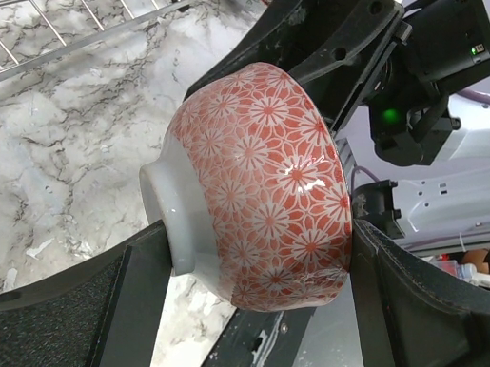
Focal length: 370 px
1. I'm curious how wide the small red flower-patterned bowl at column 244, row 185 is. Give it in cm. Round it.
7
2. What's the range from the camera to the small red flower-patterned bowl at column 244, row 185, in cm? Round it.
12
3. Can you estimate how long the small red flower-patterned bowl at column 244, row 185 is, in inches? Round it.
4
